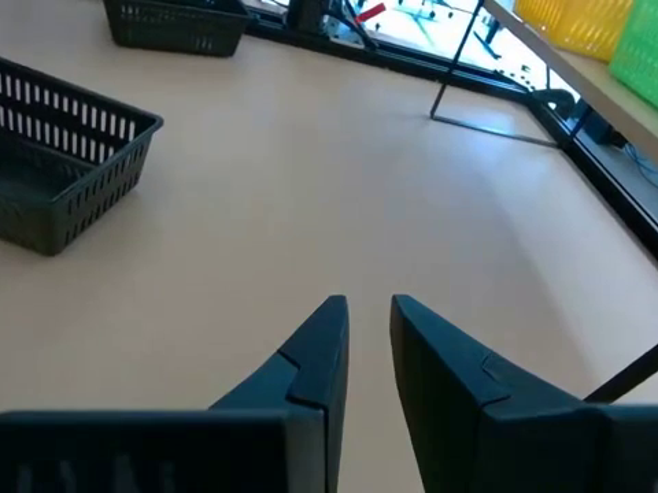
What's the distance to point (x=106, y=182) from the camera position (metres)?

About 0.260 metres

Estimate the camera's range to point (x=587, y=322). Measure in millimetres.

About 331 millimetres

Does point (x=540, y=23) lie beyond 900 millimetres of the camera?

No

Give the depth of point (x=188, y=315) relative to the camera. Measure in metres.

About 0.251 metres

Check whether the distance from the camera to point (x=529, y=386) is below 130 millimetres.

Yes

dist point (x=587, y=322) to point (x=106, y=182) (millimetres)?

About 343 millimetres

